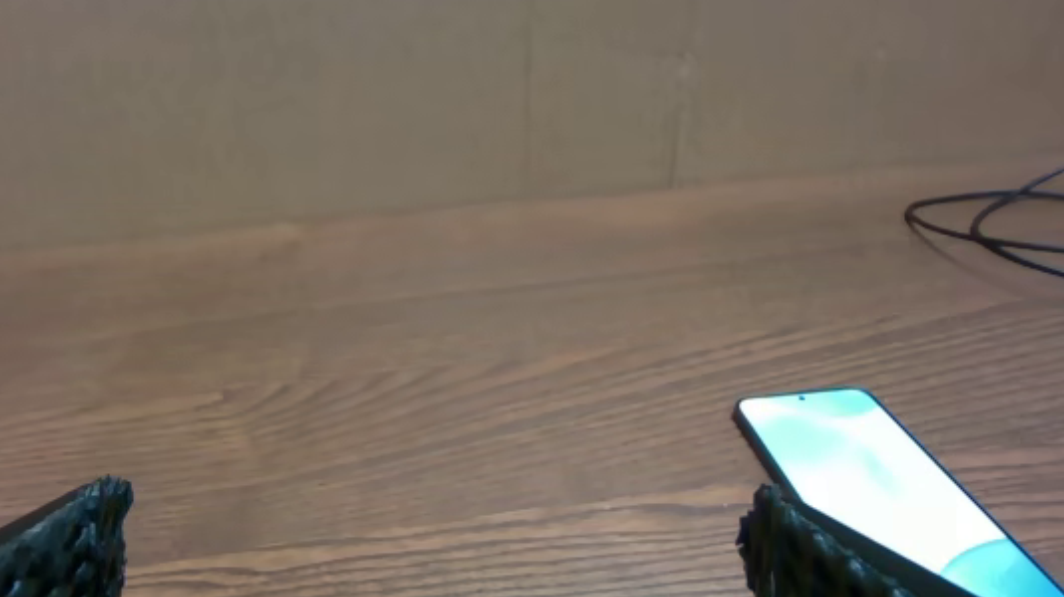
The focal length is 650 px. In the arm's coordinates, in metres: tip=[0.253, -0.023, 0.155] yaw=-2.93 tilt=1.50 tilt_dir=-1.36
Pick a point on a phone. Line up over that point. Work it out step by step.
Phone: at (841, 454)
Where the gripper would land: below the image
Offset right in the image ≈ 0.187 m
Offset up in the image ≈ 0.165 m
Image right, in the arm's axes = (cos(yaw), sin(yaw)) = (cos(-2.93), sin(-2.93)) = (-0.978, -0.210)
Image up, in the arm's axes = (-sin(yaw), cos(yaw)) = (0.210, -0.978)
Move = offset right · image right + offset up · image up = 0.187 · (-0.978, -0.210) + 0.165 · (0.210, -0.978) = (-0.148, -0.201) m
Goal = tip + move = (0.253, -0.023) + (-0.148, -0.201) = (0.105, -0.224) m
Distance to move = √((-0.148)² + (-0.201)²) = 0.250 m
Lined up to begin with (within 0.02 m)? 0.250 ≥ 0.02, so no
